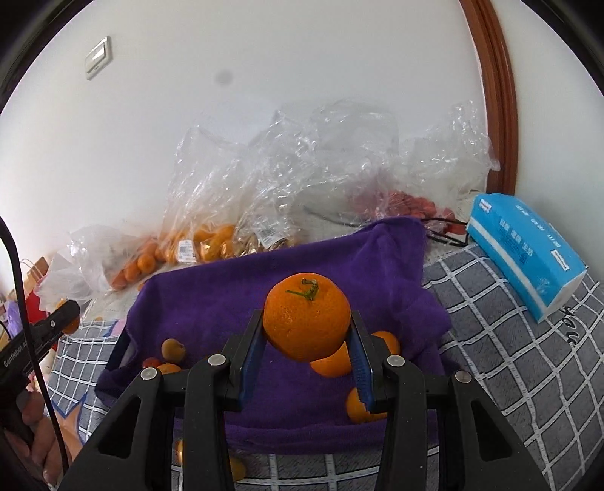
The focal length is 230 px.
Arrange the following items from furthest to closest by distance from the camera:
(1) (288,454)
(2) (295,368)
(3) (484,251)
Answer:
(3) (484,251), (2) (295,368), (1) (288,454)

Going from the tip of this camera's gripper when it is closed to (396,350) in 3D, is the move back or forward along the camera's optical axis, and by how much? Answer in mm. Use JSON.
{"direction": "forward", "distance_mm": 22}

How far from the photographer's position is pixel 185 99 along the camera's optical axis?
30.0 cm

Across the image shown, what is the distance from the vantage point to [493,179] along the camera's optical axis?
370 millimetres

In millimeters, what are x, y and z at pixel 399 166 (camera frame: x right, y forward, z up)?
(151, 332, 145)

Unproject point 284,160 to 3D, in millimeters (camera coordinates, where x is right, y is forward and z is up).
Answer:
(-26, 269, 119)

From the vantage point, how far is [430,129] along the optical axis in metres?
0.322

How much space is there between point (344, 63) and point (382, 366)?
420 millimetres

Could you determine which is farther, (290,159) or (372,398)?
(290,159)

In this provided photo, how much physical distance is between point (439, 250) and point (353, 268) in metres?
0.112

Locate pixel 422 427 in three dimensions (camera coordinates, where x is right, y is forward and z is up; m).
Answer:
(0.032, 0.045, -0.046)

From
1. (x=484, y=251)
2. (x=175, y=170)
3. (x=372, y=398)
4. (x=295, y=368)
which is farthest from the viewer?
(x=175, y=170)

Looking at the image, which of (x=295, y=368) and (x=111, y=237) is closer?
(x=295, y=368)

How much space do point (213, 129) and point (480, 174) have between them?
1.548ft

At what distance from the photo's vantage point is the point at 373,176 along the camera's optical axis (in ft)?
0.797

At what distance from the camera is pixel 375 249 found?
244mm

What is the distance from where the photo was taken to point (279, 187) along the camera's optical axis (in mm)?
291

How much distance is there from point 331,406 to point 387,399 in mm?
108

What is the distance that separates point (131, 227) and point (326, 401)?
542 millimetres

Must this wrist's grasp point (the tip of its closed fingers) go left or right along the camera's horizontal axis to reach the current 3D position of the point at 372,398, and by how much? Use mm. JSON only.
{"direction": "right", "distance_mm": 21}

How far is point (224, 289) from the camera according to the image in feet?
0.931

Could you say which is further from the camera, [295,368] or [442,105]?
[442,105]

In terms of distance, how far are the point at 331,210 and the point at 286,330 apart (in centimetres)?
22.6

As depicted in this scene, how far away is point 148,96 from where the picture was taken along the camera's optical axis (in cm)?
28.2

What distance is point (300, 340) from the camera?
94mm

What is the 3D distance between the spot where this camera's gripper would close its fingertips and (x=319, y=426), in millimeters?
70

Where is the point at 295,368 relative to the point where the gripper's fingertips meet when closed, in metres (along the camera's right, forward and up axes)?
(-0.010, 0.052, -0.058)
